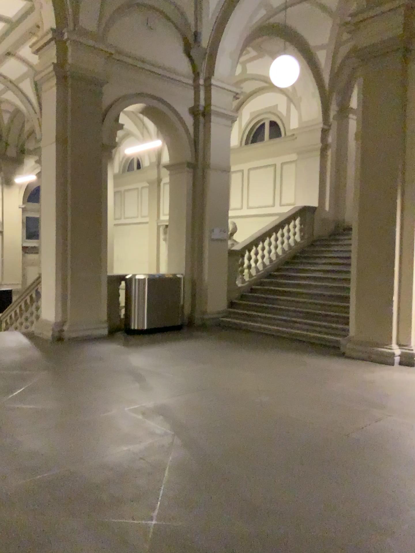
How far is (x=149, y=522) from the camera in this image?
2.36 m

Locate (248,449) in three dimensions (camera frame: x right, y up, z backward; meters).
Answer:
(0.30, -1.26, -3.26)

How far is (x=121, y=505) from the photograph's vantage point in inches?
98.9

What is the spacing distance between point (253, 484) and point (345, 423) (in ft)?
4.41

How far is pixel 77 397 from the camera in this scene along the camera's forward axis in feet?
14.1

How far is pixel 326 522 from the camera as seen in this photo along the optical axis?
2.40 m

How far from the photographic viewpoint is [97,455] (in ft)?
10.2

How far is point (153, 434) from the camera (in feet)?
11.5

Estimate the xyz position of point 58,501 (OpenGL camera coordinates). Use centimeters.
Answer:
(-81, -127, -253)

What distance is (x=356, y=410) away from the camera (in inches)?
161

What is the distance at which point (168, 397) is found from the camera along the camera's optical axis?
14.3 ft

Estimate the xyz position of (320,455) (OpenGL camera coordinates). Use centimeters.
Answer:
(78, -128, -318)

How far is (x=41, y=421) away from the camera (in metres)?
3.71

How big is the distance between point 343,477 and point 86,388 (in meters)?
2.66
